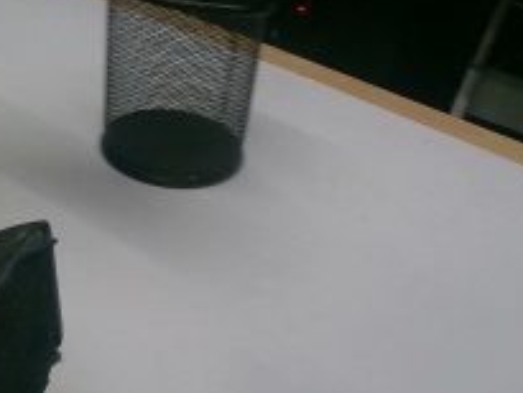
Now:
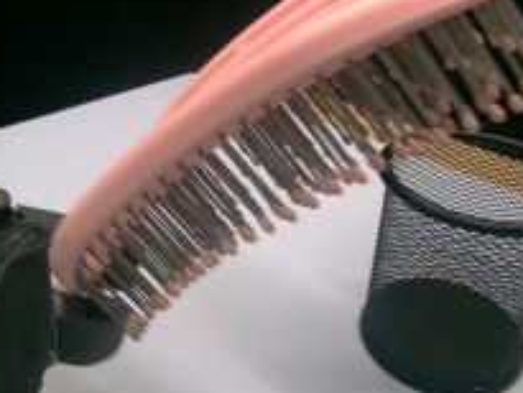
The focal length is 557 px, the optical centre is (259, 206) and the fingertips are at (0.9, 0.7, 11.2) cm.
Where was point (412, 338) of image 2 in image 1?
[146, 149]
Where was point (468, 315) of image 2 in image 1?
[193, 131]
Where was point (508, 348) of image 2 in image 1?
[223, 145]
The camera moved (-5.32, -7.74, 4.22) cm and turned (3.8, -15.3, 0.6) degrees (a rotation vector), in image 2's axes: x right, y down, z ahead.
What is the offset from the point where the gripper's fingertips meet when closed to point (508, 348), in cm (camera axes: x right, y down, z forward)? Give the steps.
In image 1: (223, 145)
Lens distortion: small
Corrected for the turn = (223, 145) rotated by (-3.8, 15.3, -0.6) degrees = (373, 181)
Shift in y = 181 - 348 = -167 px
Pixels from centre = 181 - 206 = -25 px
Depth = (focal length * move down - pixels from centre * move ahead) / shift = (557 * (-7.74) - (-25) * 4.22) / (-167) = (-4311.18 - (-105.5)) / (-167) = -4205.68 / (-167) = 25.2 cm
Right of the camera = (x - centre x) * depth / focal length = (508 - 259) * 25.2 / 557 = 11.3 cm
Down from the camera = (y - centre y) * depth / focal length = (348 - 206) * 25.2 / 557 = 6.4 cm
From the fingertips = (right, down, depth) - fingertips = (11.3, 6.4, 25.2) - (0.9, 0.7, 11.2) = (10.4, 5.7, 14.0) cm
If I closed now, would that point be between the fingertips? no
